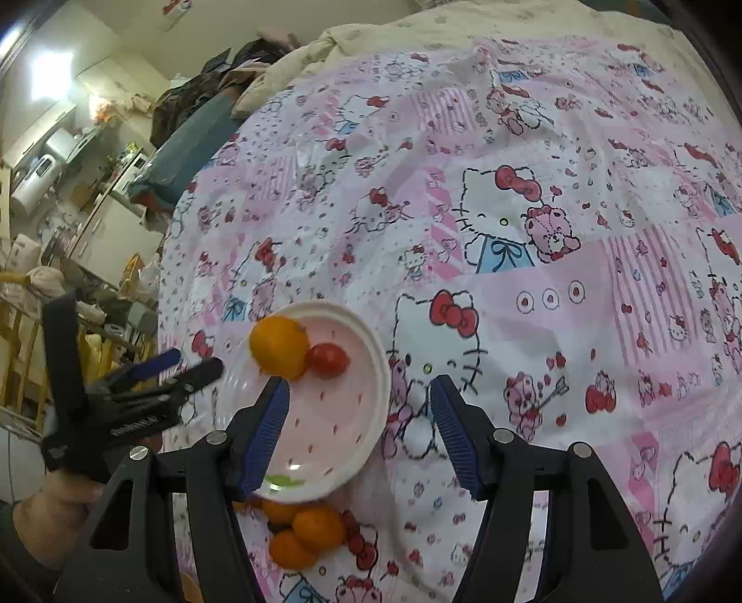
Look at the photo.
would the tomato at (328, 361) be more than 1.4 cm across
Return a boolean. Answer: true
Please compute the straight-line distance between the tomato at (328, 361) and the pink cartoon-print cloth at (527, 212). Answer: 22.8 cm
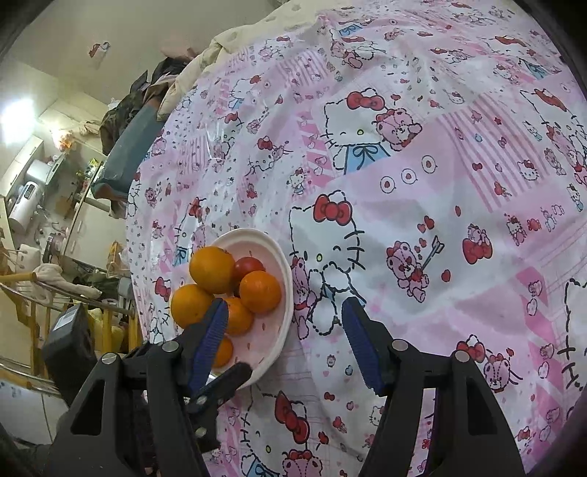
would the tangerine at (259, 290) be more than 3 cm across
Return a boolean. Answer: true
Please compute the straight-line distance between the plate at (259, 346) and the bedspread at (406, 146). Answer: 25.2 cm
